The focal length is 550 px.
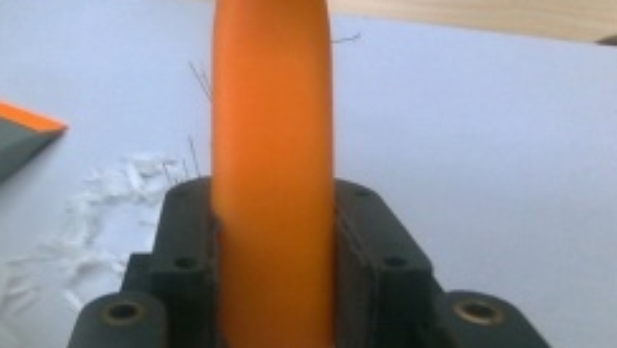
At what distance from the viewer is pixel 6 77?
417mm

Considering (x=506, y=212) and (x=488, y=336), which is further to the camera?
(x=506, y=212)

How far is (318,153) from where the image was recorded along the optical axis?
3.58 inches

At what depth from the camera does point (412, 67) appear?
0.34m

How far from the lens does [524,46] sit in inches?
13.25

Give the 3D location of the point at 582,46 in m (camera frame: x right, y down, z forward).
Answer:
(0.146, -0.069, 0.329)

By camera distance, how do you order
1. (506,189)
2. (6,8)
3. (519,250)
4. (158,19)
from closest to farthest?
(519,250) → (506,189) → (158,19) → (6,8)

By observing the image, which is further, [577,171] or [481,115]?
[481,115]

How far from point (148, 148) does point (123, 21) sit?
0.549 ft

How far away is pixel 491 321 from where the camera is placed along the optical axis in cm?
7.1

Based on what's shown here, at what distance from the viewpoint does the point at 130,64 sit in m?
0.39

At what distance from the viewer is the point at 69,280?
0.26m

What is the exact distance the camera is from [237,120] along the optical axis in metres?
0.09

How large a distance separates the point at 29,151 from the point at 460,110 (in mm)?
259

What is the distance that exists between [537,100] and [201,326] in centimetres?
27.0

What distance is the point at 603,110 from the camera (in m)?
0.29

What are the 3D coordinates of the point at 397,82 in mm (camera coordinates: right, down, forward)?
(49, -52, 332)

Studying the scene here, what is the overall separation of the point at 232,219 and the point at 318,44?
32mm

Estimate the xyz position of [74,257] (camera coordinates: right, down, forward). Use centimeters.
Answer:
(-12.3, 4.4, 27.4)

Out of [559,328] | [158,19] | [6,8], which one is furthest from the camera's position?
[6,8]

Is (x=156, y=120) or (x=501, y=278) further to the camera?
(x=156, y=120)

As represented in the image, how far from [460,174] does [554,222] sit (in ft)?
0.15

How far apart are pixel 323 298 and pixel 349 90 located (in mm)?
253
